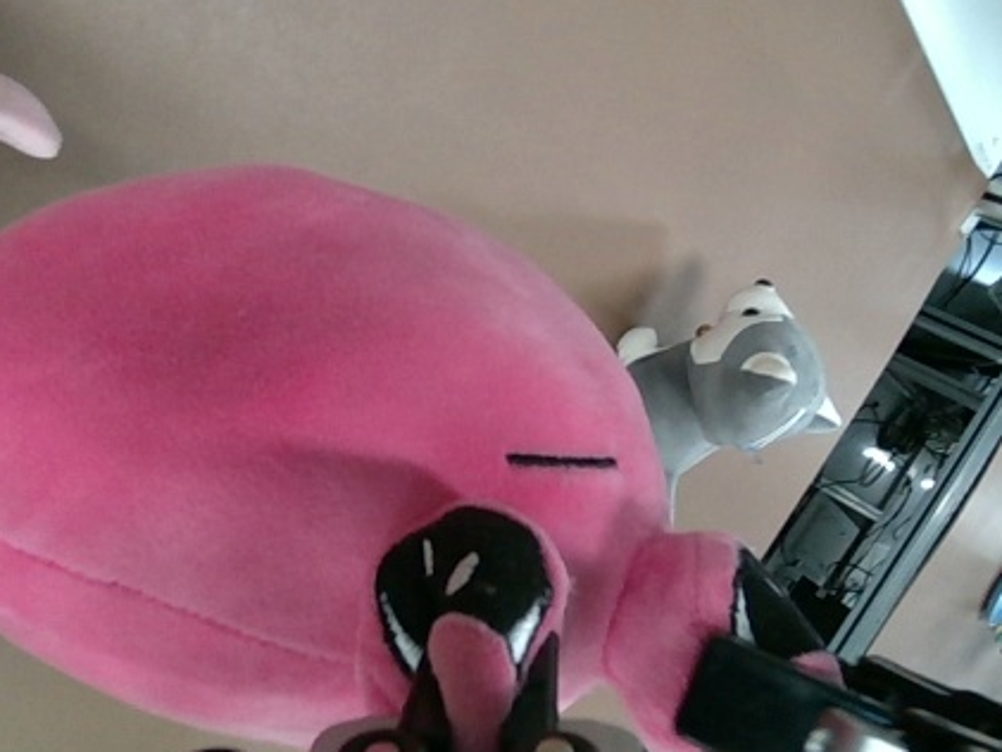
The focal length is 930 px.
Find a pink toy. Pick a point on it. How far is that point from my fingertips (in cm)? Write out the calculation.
Where the fingertips would meet: at (489, 718), depth: about 16.4 cm
Pink toy: at (251, 441), depth: about 19.3 cm
Forward = object depth - fingertip depth = 19.3 - 16.4 = 2.9 cm
Right of the fingertips: about -5.2 cm
Down from the fingertips: about -4.7 cm
Distance = sqrt(forward^2 + right^2 + down^2) = sqrt(2.9^2 + (-5.2)^2 + (-4.7)^2) = 7.6 cm
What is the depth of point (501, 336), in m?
0.217
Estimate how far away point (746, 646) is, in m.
0.203
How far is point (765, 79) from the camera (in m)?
0.752
